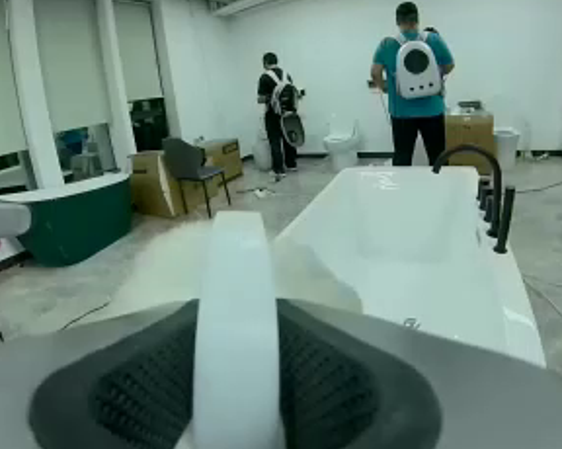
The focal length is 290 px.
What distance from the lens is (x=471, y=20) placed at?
8.579 feet

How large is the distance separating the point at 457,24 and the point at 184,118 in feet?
11.535

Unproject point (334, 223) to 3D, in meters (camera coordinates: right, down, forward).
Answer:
(0.260, -0.001, 1.454)

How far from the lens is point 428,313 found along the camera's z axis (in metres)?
1.207

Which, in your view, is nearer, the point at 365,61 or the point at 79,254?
the point at 79,254

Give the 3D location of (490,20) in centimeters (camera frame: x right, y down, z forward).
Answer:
(249.5, -214.7, 252.7)

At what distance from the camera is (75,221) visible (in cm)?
193.1

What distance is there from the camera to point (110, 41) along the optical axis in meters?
2.300

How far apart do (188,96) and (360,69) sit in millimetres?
2254

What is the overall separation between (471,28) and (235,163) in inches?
129.98

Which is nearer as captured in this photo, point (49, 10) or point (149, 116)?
point (49, 10)

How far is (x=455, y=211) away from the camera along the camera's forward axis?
1.409m

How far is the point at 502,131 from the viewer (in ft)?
8.831

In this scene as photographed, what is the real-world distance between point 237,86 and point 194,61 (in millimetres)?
922

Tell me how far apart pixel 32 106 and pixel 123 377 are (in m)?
2.881

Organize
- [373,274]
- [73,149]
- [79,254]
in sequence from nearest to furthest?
[373,274], [79,254], [73,149]

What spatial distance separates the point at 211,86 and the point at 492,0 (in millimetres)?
3718

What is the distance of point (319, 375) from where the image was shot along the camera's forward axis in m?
0.091

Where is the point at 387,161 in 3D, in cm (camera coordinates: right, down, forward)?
(136.2, -76.3, 363.1)

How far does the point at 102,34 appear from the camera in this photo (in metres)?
2.278

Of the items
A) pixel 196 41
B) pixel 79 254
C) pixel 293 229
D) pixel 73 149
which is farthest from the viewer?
pixel 196 41

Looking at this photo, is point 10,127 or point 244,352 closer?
point 244,352

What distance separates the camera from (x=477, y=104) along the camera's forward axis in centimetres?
291.1
